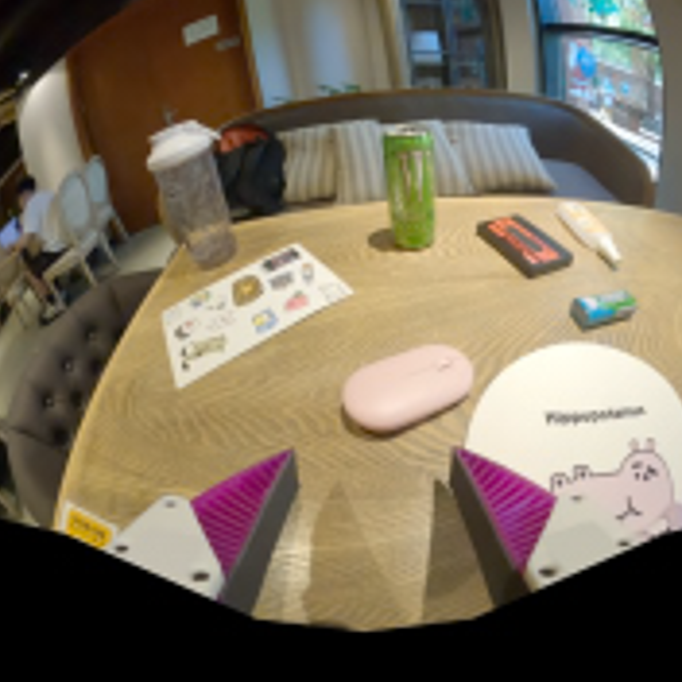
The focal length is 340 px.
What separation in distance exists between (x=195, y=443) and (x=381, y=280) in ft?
0.840

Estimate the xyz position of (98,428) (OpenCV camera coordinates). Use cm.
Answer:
(-27.2, 10.0, 29.4)

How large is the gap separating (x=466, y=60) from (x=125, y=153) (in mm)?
3238

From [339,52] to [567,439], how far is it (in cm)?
291.6

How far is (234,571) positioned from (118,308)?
30.05 inches

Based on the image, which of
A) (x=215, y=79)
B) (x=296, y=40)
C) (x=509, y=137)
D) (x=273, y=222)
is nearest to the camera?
(x=273, y=222)

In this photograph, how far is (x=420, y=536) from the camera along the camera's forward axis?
188mm

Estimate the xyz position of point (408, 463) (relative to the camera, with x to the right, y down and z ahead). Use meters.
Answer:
(0.047, 0.087, 0.226)

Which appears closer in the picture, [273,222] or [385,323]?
[385,323]

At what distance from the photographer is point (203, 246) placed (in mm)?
435

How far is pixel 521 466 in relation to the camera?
0.200 meters

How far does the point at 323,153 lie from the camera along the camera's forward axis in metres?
1.151

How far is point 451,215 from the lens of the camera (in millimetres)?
455

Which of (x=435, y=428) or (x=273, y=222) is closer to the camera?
(x=435, y=428)

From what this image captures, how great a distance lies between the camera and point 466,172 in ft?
3.212

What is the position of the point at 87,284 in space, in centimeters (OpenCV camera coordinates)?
(-237.9, -47.8, 243.7)

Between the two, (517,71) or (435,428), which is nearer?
(435,428)

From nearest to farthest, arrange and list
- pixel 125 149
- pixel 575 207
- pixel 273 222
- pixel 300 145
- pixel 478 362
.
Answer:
pixel 478 362 → pixel 575 207 → pixel 273 222 → pixel 300 145 → pixel 125 149

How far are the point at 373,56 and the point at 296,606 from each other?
9.905 ft

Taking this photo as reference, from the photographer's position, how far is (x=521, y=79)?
1.543m

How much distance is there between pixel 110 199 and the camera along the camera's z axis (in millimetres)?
2814

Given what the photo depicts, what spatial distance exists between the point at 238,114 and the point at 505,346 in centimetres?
306.6

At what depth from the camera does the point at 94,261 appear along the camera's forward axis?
8.887ft
